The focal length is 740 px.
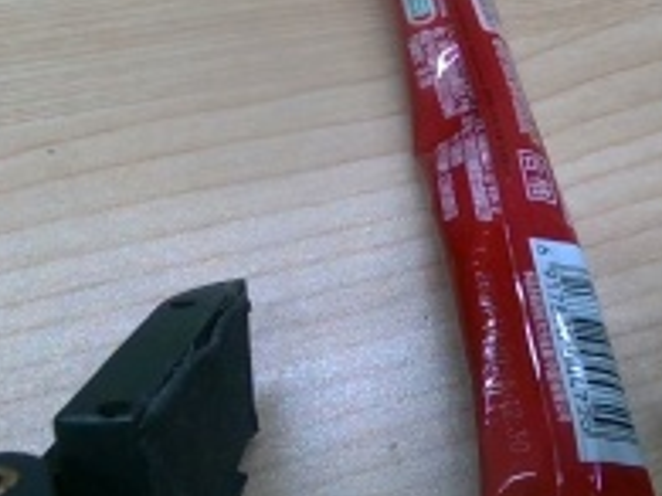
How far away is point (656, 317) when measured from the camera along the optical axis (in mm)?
115

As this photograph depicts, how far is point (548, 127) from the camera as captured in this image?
0.14m

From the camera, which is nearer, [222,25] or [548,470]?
[548,470]

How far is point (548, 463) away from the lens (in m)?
0.09

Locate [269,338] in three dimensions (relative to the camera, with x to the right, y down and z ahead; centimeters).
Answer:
(-0.9, 1.4, 11.7)

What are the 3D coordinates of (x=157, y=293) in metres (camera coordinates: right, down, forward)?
(-0.027, 0.008, 0.122)

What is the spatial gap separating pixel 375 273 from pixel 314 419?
0.03 metres

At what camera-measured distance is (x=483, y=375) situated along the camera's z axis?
9.9cm

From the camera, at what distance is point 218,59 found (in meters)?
0.15

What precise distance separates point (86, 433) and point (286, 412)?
0.157ft

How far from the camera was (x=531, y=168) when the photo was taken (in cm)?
11.5

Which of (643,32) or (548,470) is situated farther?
(643,32)

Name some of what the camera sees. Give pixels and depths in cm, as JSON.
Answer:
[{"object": "sachet", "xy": [500, 205], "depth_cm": 11.1}]

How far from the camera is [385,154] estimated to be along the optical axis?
0.14 meters

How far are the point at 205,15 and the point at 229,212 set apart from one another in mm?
50

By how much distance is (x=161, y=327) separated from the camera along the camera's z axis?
82mm

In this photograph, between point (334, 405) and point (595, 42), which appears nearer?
point (334, 405)

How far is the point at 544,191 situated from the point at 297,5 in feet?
0.24
